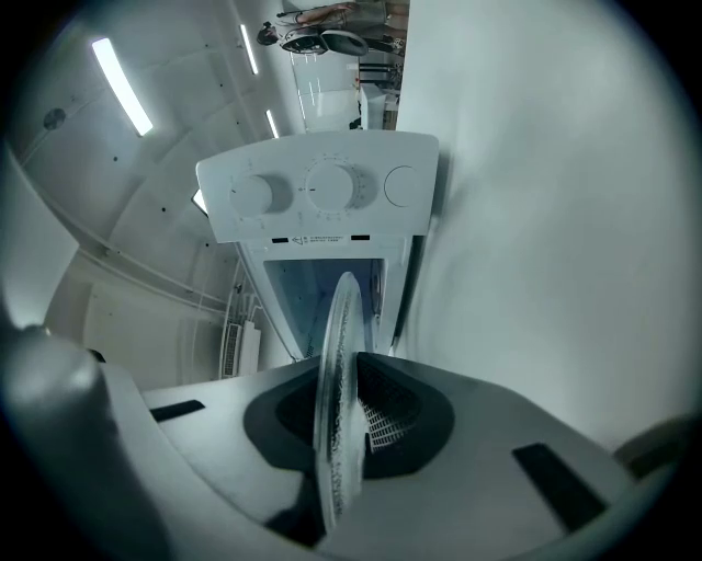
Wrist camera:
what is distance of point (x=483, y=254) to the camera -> The camera is 99 mm from point (x=483, y=254).
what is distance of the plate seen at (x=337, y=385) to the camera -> The camera is 78 mm from the plate seen at (x=337, y=385).
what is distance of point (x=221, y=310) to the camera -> The camera is 2523 mm from point (x=221, y=310).
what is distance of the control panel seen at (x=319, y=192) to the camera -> The camera is 120 mm from the control panel seen at (x=319, y=192).
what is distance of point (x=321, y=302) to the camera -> The camera is 541 mm from point (x=321, y=302).
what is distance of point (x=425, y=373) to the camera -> The camera is 74 mm from point (x=425, y=373).
